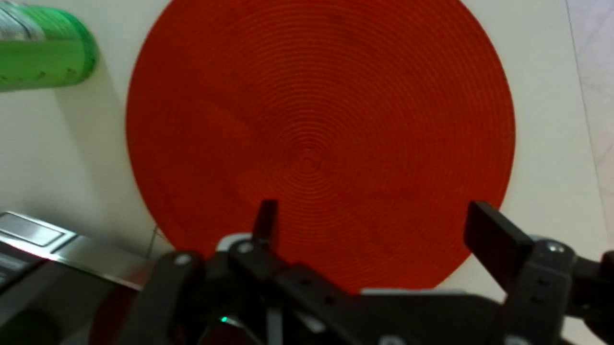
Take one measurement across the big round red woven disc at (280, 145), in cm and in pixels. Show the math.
Physical size ≈ 37.0 cm
Endpoints: (128, 145), (514, 145)
Size in pixels = 514 - 128 = 386 px
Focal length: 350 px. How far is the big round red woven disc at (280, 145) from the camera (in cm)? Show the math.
Distance = focal length × physical size / size in pixels = 350 × 37.0 / 386 = 33.5 cm
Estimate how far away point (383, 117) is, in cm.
32.2
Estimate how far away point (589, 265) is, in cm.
11.4
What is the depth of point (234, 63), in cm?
32.2
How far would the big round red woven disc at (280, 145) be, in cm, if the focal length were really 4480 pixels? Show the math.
Distance = focal length × physical size / size in pixels = 4480 × 37.0 / 386 = 429.4 cm
